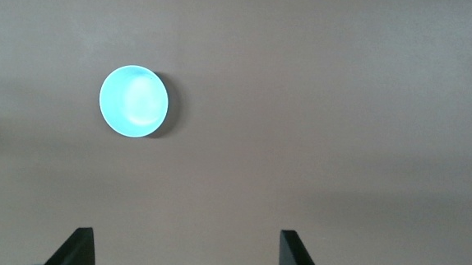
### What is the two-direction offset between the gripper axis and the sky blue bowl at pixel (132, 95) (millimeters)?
You'd move 124 mm to the left and 59 mm up.

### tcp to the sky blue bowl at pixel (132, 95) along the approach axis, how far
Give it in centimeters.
Looks like 41.2 cm.

